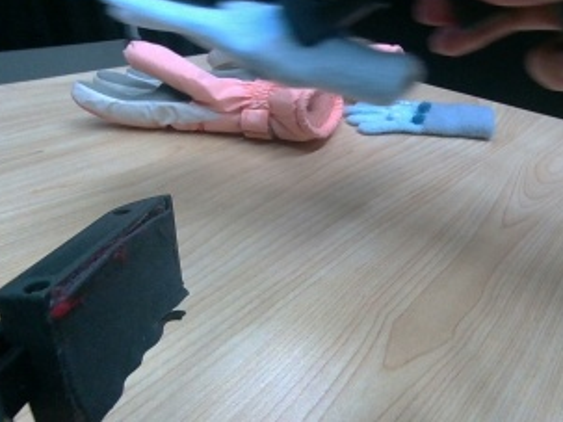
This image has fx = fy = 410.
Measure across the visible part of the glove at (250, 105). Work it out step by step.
Real span ≈ 20.4 cm
Edges: (96, 75), (337, 123)
Span in pixels = √((337 − 96)² + (123 − 75)²) = 246 px
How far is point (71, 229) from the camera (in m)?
0.211
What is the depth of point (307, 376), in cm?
14.6
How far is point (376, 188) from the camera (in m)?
0.268
